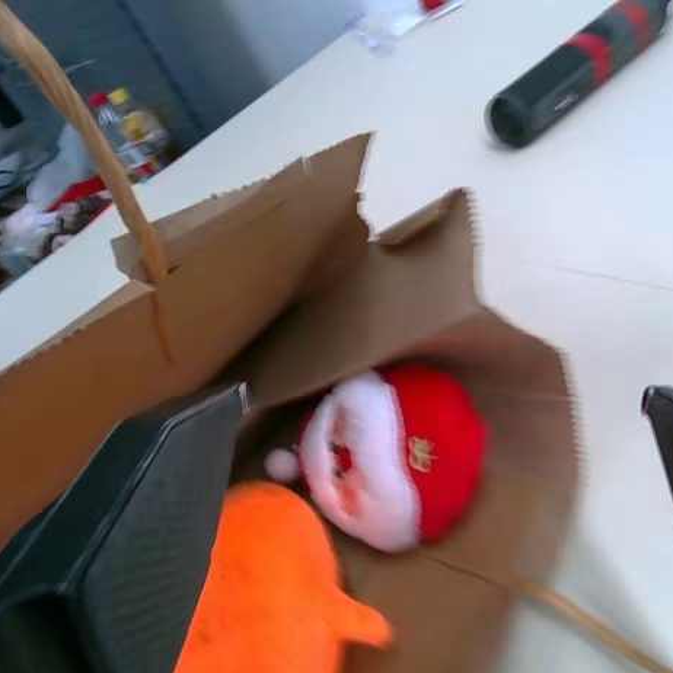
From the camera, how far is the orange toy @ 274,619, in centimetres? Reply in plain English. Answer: The depth of the orange toy @ 274,619 is 15.4 cm.
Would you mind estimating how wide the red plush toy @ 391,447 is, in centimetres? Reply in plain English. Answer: The breadth of the red plush toy @ 391,447 is about 6.1 cm.
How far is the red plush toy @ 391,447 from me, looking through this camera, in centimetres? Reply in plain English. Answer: The distance between the lens and the red plush toy @ 391,447 is 18.5 cm.
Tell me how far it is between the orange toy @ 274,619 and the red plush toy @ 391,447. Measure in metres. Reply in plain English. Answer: The direct distance between the orange toy @ 274,619 and the red plush toy @ 391,447 works out to 0.060 m.
